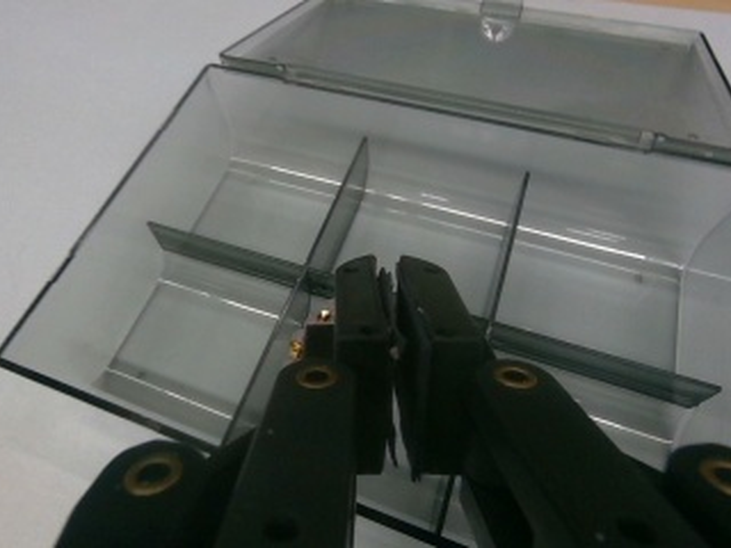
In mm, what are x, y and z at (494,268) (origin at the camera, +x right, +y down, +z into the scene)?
(46, -2, 181)

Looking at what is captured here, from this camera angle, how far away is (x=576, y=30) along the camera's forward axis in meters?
0.247

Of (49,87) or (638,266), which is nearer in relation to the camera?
(638,266)

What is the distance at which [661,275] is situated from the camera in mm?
177

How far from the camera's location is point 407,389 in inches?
3.27

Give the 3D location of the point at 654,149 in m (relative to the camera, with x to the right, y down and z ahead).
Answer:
(0.087, -0.038, 0.154)

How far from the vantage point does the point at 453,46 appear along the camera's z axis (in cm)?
24.5

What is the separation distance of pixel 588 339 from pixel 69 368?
16.8 cm

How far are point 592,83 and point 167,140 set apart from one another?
0.608ft

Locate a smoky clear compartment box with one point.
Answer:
(231, 227)

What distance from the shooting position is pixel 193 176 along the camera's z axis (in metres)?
0.185

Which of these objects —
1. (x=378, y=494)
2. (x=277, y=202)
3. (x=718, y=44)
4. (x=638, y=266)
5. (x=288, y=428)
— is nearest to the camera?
(x=288, y=428)

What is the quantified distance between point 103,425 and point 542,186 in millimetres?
169

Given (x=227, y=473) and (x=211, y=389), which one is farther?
(x=211, y=389)

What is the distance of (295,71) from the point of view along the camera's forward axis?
0.177 metres

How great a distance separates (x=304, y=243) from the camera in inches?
7.50

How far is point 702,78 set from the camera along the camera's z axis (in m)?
0.226

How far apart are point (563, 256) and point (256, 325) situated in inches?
4.41
